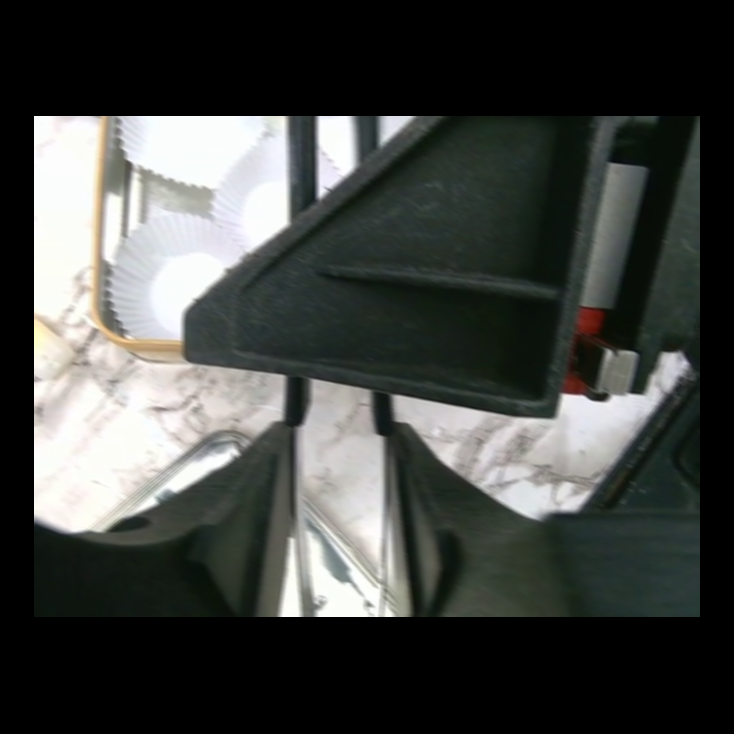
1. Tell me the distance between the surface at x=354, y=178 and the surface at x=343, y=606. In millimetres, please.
About 263 millimeters
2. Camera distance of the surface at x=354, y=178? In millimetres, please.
About 93 millimeters
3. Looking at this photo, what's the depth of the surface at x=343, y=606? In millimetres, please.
About 285 millimeters
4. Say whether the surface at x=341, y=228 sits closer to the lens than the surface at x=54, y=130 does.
Yes
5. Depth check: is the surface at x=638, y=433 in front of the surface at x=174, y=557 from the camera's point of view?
No
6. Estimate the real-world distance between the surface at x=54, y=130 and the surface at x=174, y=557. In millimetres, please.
About 330 millimeters
